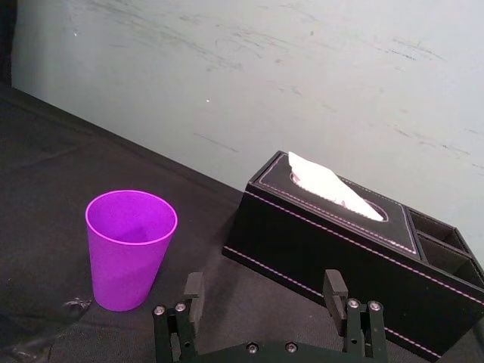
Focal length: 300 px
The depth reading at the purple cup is 25.4 cm.
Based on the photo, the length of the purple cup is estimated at 9.3 cm.
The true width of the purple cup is 5.4 cm.
